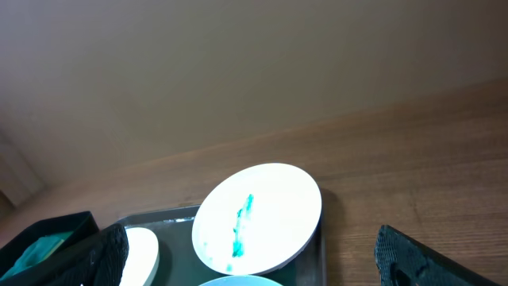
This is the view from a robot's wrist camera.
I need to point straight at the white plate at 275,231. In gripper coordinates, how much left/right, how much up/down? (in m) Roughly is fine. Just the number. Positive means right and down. 0.03, 0.17
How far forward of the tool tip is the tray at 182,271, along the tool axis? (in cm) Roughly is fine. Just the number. 16
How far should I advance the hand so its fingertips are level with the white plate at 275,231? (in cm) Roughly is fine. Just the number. 18
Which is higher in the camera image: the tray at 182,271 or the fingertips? the fingertips
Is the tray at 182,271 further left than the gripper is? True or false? true
